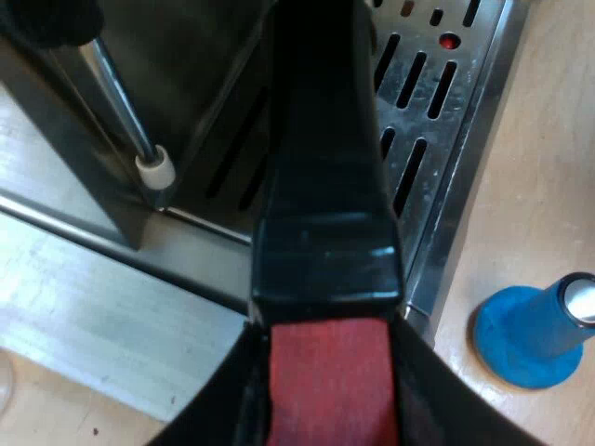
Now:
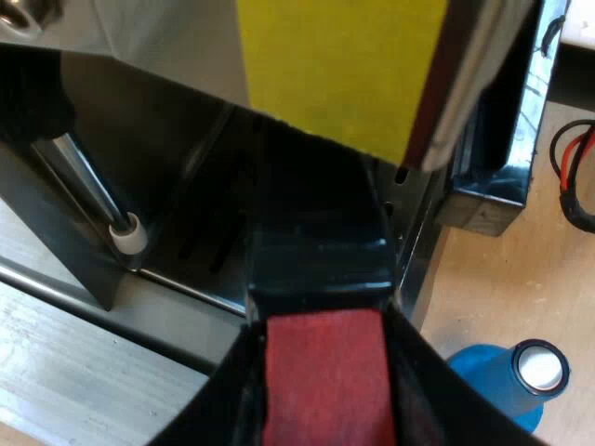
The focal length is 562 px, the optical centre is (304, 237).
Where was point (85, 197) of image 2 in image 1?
[112, 121]
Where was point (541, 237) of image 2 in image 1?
[578, 178]
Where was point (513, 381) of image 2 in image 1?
[558, 315]
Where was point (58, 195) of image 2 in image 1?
[84, 116]
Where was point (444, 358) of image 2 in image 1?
[479, 301]
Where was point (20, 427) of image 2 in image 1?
[51, 366]
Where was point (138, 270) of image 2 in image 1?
[166, 209]
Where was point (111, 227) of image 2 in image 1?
[137, 158]
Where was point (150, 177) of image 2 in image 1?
[175, 110]
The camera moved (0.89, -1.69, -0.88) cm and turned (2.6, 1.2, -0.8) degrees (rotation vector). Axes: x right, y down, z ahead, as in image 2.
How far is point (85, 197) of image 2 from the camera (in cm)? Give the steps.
Same point in image 1: (112, 121)
Lens distortion: small
Without the rotation = (112, 121) rotated by (-2.6, -1.2, 0.8) degrees = (102, 144)
Disparity in y = 144 - 197 = -53 px
Pixels from centre = 144 - 237 = -93 px
Depth = (focal length * move down - pixels from centre * move ahead) / disparity = (562 * (-1.69) - (-93) * (-0.88)) / (-53) = (-949.78 - 81.84) / (-53) = -1031.62 / (-53) = 19.5 cm
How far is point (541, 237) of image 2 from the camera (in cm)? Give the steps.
Same point in image 1: (578, 178)
Lens distortion: small
Without the rotation = (578, 178) rotated by (-2.6, -1.2, 0.8) degrees = (563, 208)
Disparity in y = 208 - 237 = -29 px
Pixels from centre = 208 - 237 = -29 px
Depth = (focal length * move down - pixels from centre * move ahead) / disparity = (562 * (-1.69) - (-29) * (-0.88)) / (-29) = (-949.78 - 25.52) / (-29) = -975.3 / (-29) = 33.6 cm
